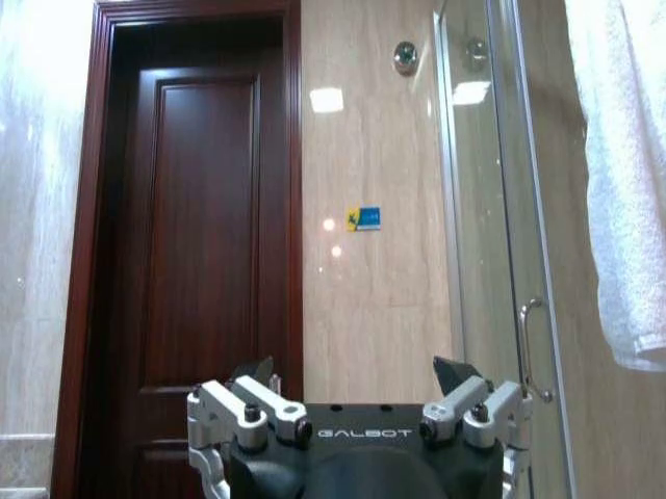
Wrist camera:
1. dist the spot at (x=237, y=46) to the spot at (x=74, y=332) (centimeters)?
97.3cm.
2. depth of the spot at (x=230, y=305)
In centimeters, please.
122.9cm.
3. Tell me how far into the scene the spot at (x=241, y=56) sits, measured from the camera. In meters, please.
1.347m.
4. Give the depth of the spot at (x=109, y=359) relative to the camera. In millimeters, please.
1208mm.
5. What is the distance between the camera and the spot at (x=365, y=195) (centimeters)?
116.1cm.
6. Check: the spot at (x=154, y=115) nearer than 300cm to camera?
Yes.
